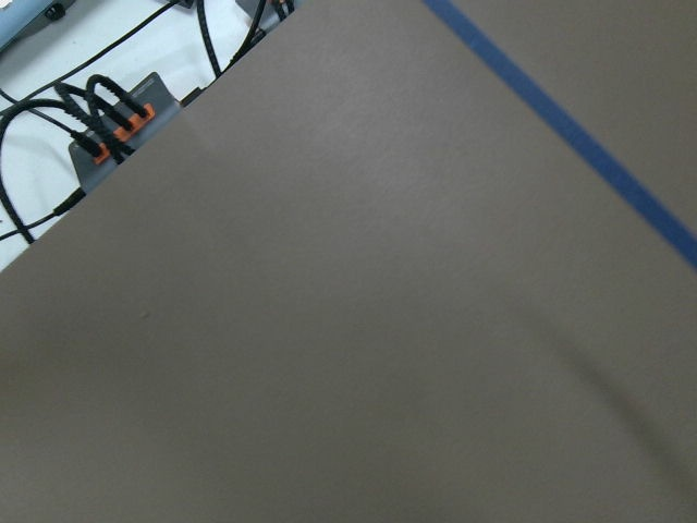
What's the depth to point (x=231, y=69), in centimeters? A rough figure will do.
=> 28 cm
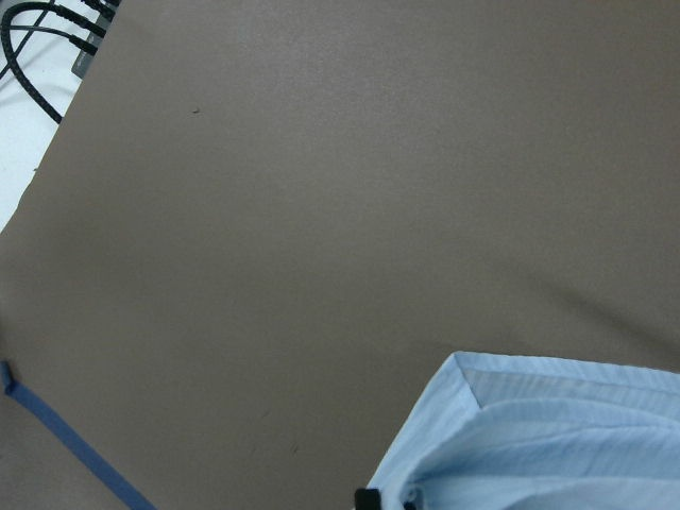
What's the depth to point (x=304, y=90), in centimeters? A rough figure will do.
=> 24 cm
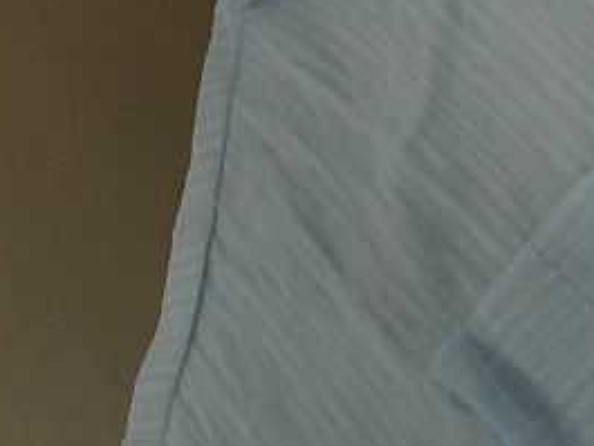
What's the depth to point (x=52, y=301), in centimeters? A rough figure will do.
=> 36 cm
